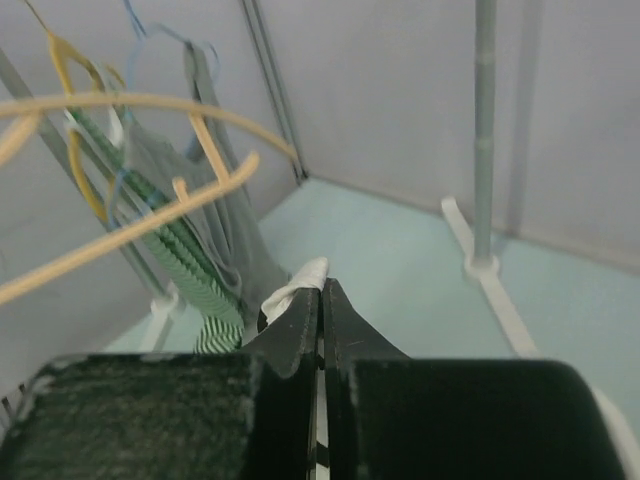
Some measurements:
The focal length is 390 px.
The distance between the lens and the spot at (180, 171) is 46 centimeters.
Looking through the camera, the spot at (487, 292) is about 61 centimeters away.
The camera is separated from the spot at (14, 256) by 63 centimeters.
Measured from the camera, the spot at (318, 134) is 91 centimeters away.
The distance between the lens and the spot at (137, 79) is 68 centimeters.
